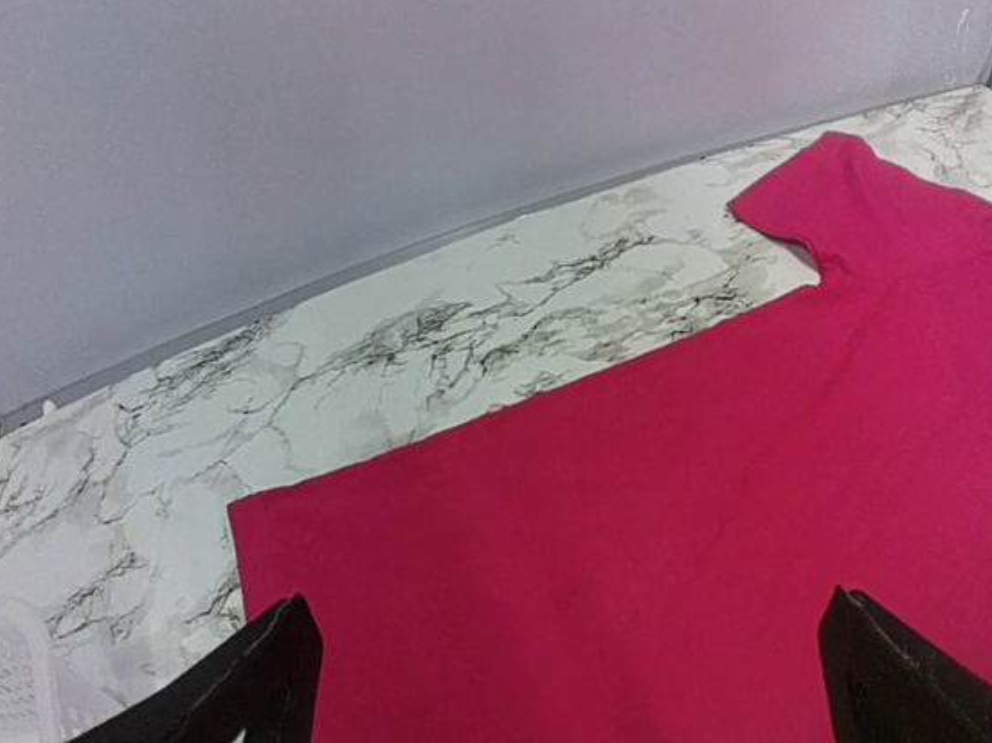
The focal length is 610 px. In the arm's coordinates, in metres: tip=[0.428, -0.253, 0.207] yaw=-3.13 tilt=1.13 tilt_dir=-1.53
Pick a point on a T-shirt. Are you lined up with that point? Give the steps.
T-shirt: pixel (611, 558)
Going straight down, the gripper lands at: (595, 709)
Offset right in the image: about 0.010 m
Offset up in the image: about 0.077 m
Image right, in the arm's axes = (cos(yaw), sin(yaw)) = (cos(-3.13), sin(-3.13)) = (-1.000, -0.012)
Image up, in the arm's axes = (-sin(yaw), cos(yaw)) = (0.012, -1.000)
Move = offset right * image right + offset up * image up = 0.010 * (-1.000, -0.012) + 0.077 * (0.012, -1.000) = (-0.009, -0.077) m
New position = tip + move = (0.428, -0.253) + (-0.009, -0.077) = (0.419, -0.330) m
Distance to move = sqrt((-0.009)^2 + (-0.077)^2) = 0.078 m
Lined up (within 0.02 m)? 0.078 >= 0.02, so no
